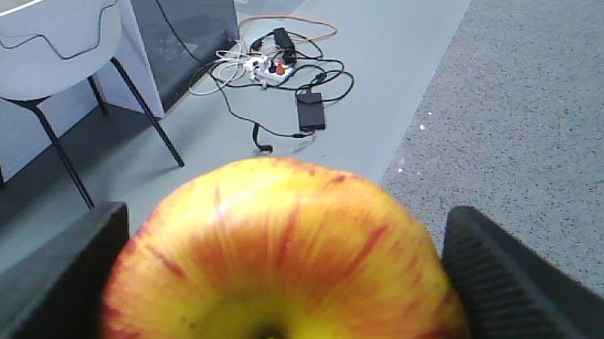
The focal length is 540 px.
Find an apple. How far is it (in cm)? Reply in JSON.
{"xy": [277, 274], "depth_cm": 9.3}
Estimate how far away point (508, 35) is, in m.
0.89
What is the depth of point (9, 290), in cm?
8.2
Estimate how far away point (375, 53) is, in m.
2.40
